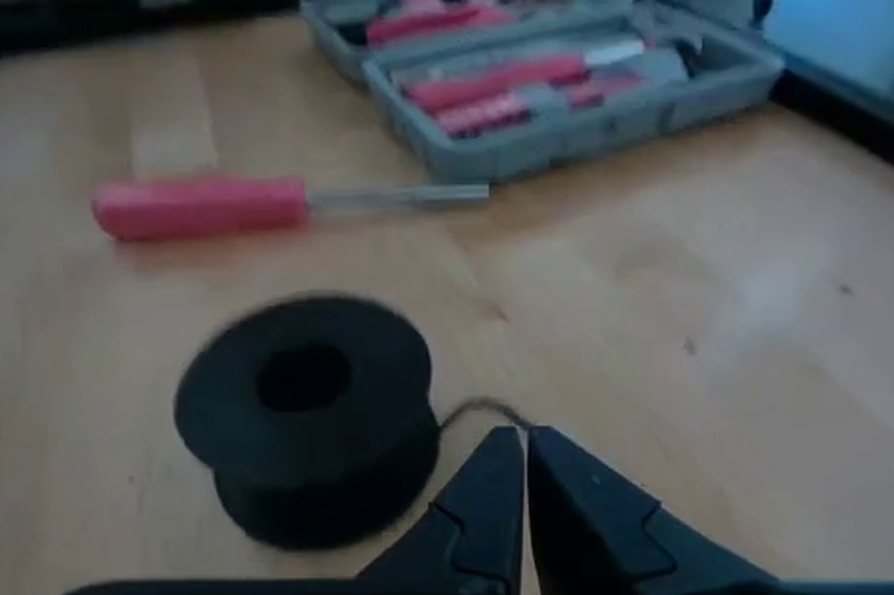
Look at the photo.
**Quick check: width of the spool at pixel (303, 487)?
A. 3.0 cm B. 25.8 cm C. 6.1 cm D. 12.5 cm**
C. 6.1 cm

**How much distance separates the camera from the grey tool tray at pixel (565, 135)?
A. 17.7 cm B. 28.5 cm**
B. 28.5 cm

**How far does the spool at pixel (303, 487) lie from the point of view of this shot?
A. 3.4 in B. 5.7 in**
B. 5.7 in

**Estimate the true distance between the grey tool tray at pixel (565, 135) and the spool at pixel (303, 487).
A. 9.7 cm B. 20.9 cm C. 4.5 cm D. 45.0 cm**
B. 20.9 cm

